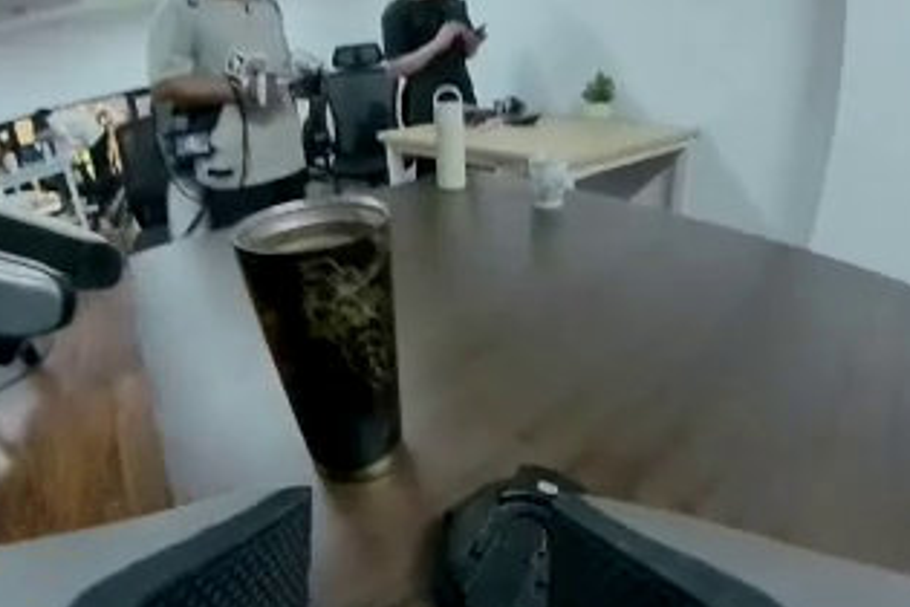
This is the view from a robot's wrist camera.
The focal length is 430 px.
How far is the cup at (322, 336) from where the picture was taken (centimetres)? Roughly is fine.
The camera is 22 centimetres from the cup at (322, 336).
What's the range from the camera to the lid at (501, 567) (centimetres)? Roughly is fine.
I'd say 17 centimetres.
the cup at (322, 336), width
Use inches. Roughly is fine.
Close to 3 inches.
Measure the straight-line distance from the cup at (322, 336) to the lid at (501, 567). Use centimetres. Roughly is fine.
~14 centimetres
